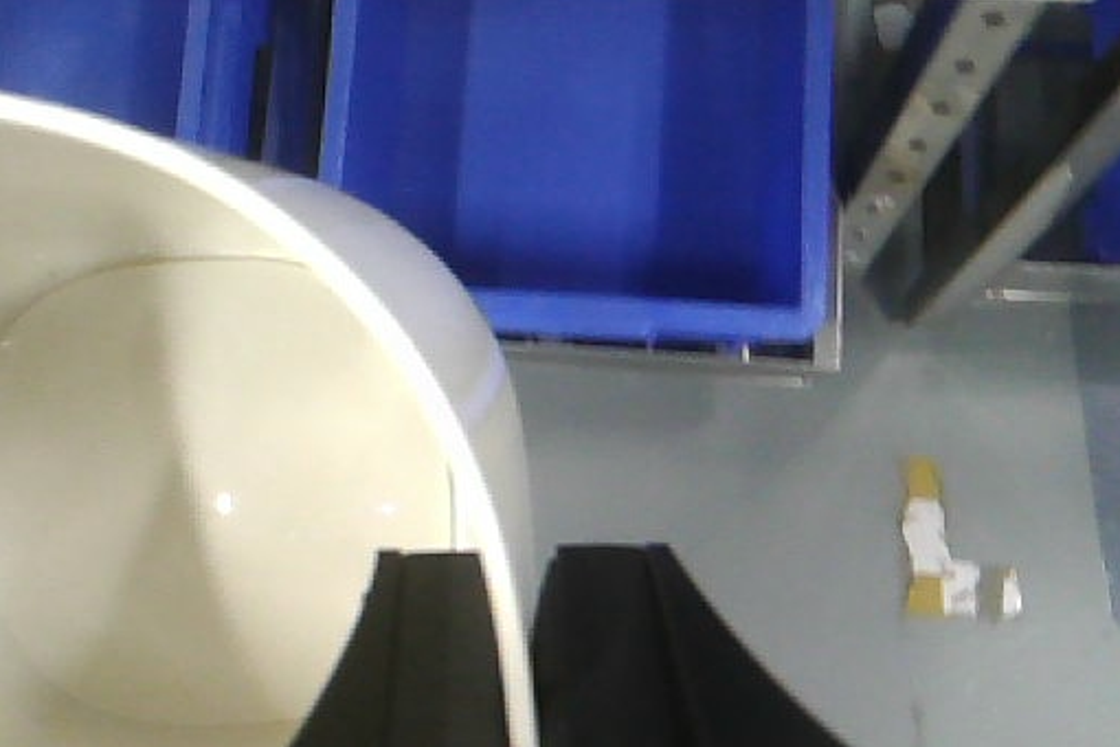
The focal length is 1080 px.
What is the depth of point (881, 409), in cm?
108.1
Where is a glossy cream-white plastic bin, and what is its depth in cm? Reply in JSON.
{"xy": [143, 383], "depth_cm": 18.3}
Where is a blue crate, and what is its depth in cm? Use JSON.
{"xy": [607, 148], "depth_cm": 94.3}
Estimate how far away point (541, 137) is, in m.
0.959
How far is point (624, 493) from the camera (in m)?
1.133
